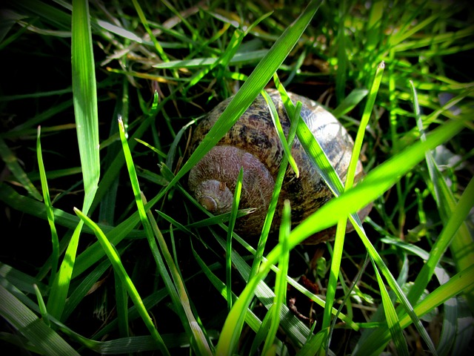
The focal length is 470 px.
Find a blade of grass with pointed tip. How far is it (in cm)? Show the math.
Location: (275, 189)
Opposite edges: (253, 275), (298, 101)
Size in the image = √((298 - 253)² + (275 - 101)²) = 180 px
True size ≈ 3.1 cm
Distance = focal length × true size / size in the image = 470 × 3.1 / 180 = 8.1 cm
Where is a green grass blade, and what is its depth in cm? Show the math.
Location: (48, 209)
Opposite edges: (38, 127), (51, 283)
Size in the image = √((51 - 38)² + (283 - 127)²) = 157 px
True size ≈ 2.7 cm
Distance = focal length × true size / size in the image = 470 × 2.7 / 157 = 8.1 cm
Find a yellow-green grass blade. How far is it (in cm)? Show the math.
Location: (349, 185)
Opposite edges: (322, 327), (382, 62)
Size in the image = √((382 - 322)² + (327 - 62)²) = 272 px
True size ≈ 4.8 cm
Distance = focal length × true size / size in the image = 470 × 4.8 / 272 = 8.3 cm
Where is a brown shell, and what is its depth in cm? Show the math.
Location: (268, 161)
Opposite edges: (191, 147), (361, 165)
Size in the image = √((361 - 191)² + (165 - 147)²) = 171 px
True size ≈ 3.4 cm
Distance = focal length × true size / size in the image = 470 × 3.4 / 171 = 9.3 cm
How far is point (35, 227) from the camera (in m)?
0.103
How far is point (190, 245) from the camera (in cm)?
10.1
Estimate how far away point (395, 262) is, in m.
0.114
